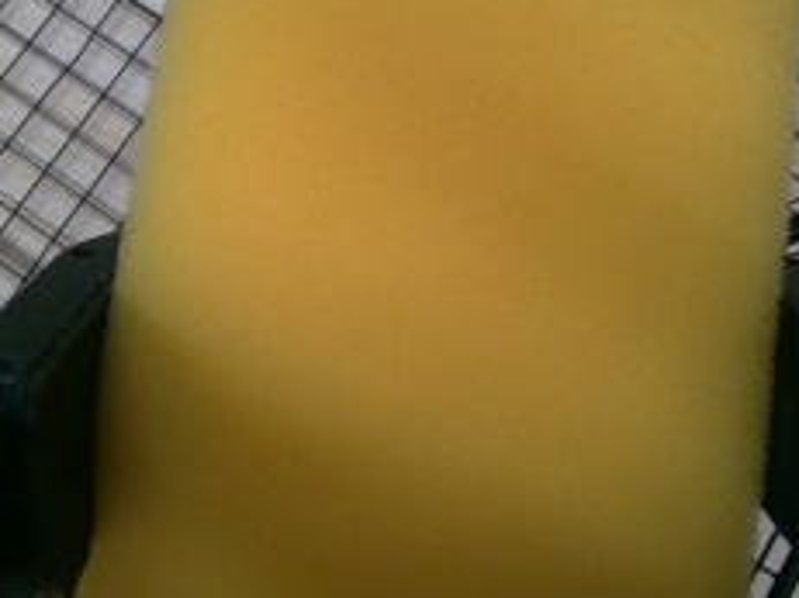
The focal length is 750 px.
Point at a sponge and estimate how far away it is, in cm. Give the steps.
Position in the image: (461, 271)
Opposite edges: (121, 245), (777, 323)
Size in the image = sqrt((777 - 121)^2 + (323 - 245)^2) = 661 px
Physical size ≈ 6.3 cm
Depth = focal length * physical size / size in the image = 750 * 6.3 / 661 = 7.1 cm
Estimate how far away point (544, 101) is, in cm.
6.9
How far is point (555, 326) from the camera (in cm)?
6.8
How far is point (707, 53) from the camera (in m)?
0.070
